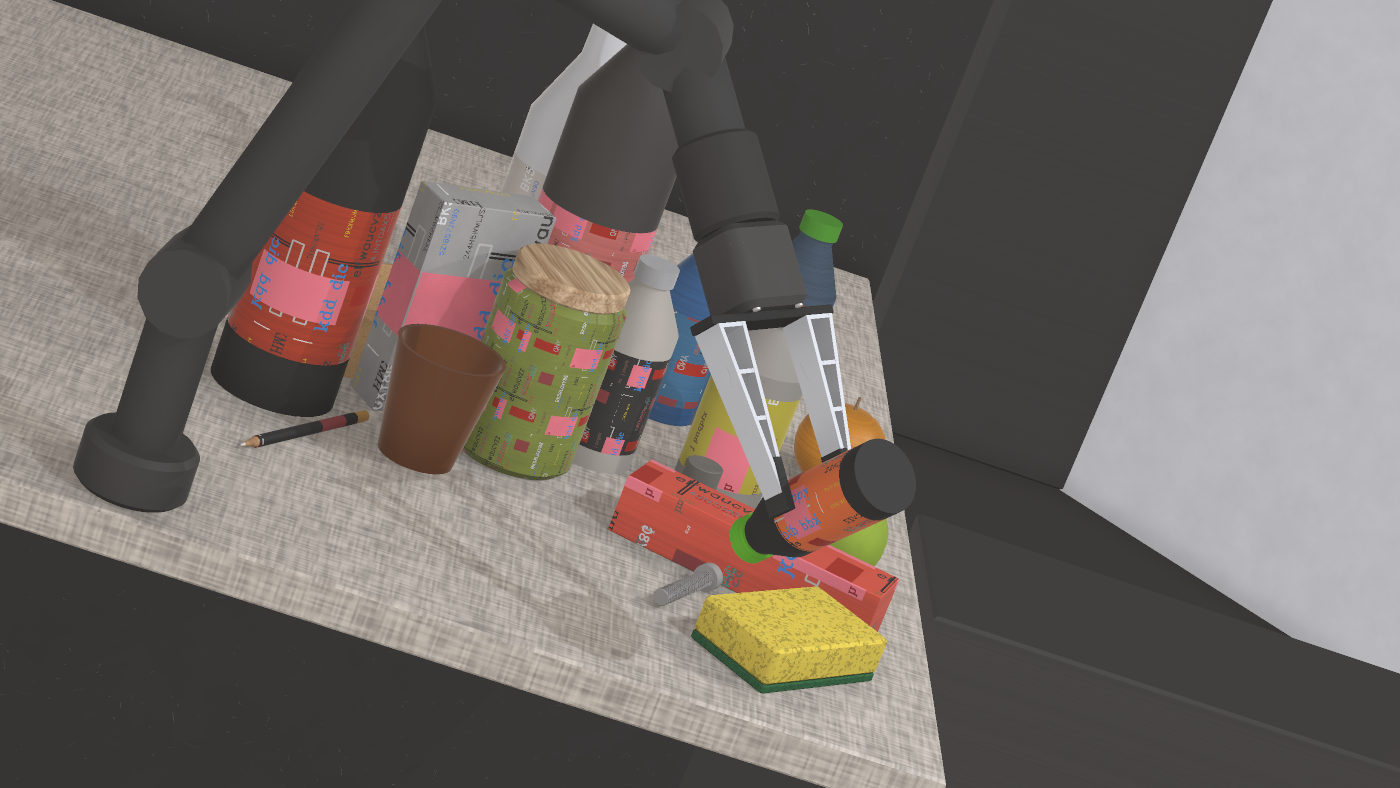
> How far from the pen at <307, 429> is the cup at <435, 396>? I need it in cm.
9 centimetres.
> What depth does the camera see the spot at <385, 223> at? I need it in cm.
225 centimetres.
> Compute the norm of the vector from the jar at <547, 359> to the bolt at <690, 584>. I need it in cm.
19 centimetres.
> Please determine how far apart the spot at <511, 326> and the spot at <385, 223> are. I need it in cm.
11 centimetres.
> Estimate the camera's range to the pen at <307, 429>. I need it in cm.
226 centimetres.
